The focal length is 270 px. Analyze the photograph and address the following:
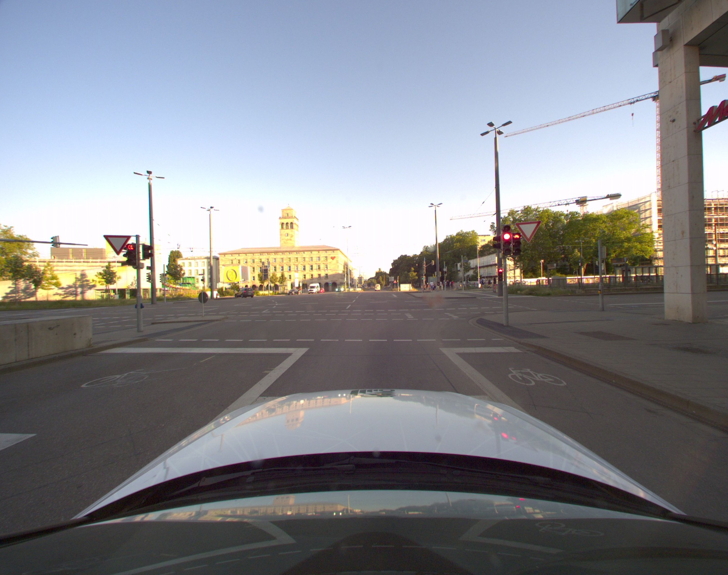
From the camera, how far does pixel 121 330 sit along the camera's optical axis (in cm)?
1067

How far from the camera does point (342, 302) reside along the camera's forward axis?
23.4 meters

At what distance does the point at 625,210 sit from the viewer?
206 ft

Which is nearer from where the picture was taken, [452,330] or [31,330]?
[31,330]

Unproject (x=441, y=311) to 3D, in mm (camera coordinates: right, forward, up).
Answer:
(3999, 15013, -1410)

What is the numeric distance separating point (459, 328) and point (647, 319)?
22.7 feet

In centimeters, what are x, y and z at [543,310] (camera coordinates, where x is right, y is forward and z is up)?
(933, 1459, -129)

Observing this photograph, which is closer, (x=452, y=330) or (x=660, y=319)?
(x=452, y=330)

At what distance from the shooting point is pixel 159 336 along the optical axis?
28.1 feet

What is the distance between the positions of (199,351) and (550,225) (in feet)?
290

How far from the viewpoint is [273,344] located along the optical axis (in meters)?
7.32

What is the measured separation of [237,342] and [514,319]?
10.4 metres

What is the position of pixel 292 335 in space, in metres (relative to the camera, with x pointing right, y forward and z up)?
(-2.38, 8.45, -1.54)

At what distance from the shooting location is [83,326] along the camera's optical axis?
21.5ft

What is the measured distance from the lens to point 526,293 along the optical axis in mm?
26231

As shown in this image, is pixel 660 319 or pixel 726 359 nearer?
pixel 726 359

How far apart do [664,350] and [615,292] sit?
22538 mm

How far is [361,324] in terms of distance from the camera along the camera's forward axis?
424 inches

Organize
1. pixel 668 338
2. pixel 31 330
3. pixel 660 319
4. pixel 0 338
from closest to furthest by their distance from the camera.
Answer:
pixel 0 338 < pixel 31 330 < pixel 668 338 < pixel 660 319

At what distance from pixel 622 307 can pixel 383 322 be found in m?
14.2

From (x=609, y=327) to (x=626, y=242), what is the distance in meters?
71.2

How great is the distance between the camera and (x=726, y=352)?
5.72m

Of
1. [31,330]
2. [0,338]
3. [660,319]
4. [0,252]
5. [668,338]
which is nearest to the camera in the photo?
[0,338]
